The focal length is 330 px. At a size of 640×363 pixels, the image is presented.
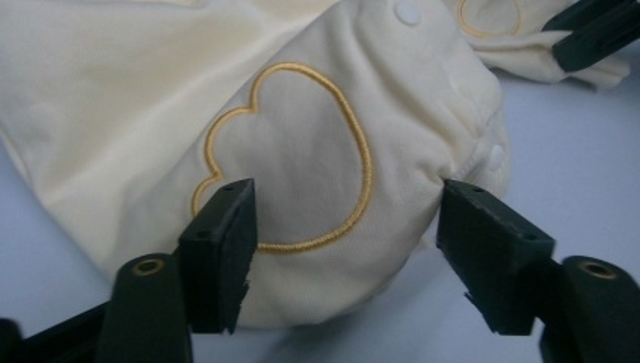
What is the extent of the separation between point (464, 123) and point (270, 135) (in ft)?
0.190

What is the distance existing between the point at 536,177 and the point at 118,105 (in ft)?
0.660

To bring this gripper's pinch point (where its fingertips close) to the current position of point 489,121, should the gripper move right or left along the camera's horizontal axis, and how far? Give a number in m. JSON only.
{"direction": "right", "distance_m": 0.042}

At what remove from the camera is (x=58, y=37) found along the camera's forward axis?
123mm

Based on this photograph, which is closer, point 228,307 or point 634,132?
point 228,307

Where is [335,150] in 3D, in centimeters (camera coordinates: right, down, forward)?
(0.5, -0.9, 9.6)

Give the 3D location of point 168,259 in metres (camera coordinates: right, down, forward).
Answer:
(-0.030, 0.016, 0.065)

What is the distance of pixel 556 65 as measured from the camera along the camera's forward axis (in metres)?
0.203

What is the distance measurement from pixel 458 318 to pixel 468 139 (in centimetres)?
7.1

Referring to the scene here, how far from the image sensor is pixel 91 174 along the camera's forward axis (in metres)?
0.129

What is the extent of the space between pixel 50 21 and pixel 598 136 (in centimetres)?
27.5

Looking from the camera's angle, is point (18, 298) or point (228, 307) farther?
point (18, 298)

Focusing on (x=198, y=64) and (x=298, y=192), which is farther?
(x=198, y=64)

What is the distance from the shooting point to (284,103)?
0.102 m

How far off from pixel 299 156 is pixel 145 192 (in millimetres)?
68

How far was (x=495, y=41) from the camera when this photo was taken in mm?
207

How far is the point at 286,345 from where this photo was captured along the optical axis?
11.3cm

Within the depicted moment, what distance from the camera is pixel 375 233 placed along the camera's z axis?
0.313ft

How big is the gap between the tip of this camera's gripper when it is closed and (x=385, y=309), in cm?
4.5

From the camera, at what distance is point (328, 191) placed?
0.098 m

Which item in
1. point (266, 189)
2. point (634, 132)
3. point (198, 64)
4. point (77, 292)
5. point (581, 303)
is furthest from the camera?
point (634, 132)

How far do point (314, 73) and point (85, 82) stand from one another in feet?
0.312

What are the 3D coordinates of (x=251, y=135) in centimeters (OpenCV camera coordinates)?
(-2.1, -1.4, 10.4)

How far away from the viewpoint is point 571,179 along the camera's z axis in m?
0.169

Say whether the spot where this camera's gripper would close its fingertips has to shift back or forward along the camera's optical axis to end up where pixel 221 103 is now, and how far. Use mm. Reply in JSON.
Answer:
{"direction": "forward", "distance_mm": 41}

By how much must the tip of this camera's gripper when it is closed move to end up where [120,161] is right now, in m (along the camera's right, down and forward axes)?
(-0.093, -0.015, 0.022)

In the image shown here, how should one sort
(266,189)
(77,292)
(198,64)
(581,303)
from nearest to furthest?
1. (581,303)
2. (266,189)
3. (77,292)
4. (198,64)
